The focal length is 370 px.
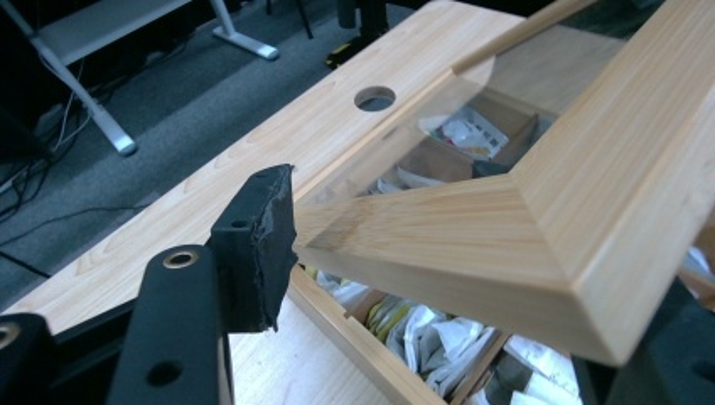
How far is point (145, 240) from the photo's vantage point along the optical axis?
354 millimetres

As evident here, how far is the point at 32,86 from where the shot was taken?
1606mm

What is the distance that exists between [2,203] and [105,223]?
0.50m

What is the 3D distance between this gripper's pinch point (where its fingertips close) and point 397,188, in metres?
0.19

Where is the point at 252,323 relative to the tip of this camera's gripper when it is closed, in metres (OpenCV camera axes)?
(-0.035, 0.027, -0.024)

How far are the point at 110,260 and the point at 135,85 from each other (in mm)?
1798

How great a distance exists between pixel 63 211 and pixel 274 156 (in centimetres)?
135.2

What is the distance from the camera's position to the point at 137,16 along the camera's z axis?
160.5 cm

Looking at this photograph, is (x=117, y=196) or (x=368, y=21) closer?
(x=117, y=196)

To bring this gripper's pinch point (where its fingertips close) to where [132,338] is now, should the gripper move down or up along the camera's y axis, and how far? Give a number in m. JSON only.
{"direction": "down", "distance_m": 0.019}

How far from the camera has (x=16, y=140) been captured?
1.25 meters

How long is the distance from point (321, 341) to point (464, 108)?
22.3 cm

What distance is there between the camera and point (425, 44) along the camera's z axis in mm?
498

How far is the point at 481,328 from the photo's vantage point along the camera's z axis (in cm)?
20.4

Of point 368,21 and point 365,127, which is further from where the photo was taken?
point 368,21

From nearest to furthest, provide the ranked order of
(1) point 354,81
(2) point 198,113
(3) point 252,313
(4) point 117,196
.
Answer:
1. (3) point 252,313
2. (1) point 354,81
3. (4) point 117,196
4. (2) point 198,113

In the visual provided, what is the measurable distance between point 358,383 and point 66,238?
4.620 feet

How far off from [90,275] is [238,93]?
1.44 m

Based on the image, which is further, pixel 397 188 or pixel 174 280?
pixel 397 188

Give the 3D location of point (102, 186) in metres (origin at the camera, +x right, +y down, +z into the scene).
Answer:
(-0.970, -0.062, 1.379)

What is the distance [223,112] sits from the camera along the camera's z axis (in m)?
1.56

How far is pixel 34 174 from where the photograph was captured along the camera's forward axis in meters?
1.47

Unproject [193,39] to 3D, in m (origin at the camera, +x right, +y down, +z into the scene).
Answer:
(-0.901, -0.894, 1.993)

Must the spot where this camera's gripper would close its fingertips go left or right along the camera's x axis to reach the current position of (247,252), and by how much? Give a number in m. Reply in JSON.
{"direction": "left", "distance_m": 0.035}

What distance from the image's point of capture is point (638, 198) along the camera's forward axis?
5.4 cm

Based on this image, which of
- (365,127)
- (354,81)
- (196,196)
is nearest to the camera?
(196,196)

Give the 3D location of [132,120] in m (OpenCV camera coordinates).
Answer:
(-1.000, -0.365, 1.614)
